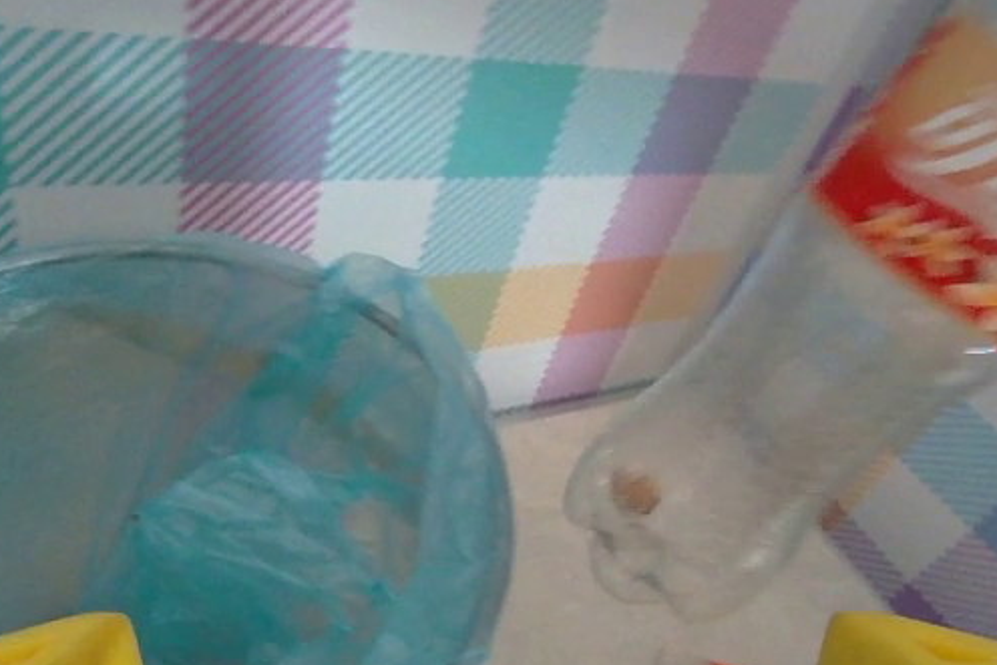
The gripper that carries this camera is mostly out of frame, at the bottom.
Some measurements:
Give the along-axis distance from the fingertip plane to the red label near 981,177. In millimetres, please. Something like 82 millimetres.
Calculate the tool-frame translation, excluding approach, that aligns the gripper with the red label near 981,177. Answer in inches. Move 3.8 inches right and 1.5 inches up.
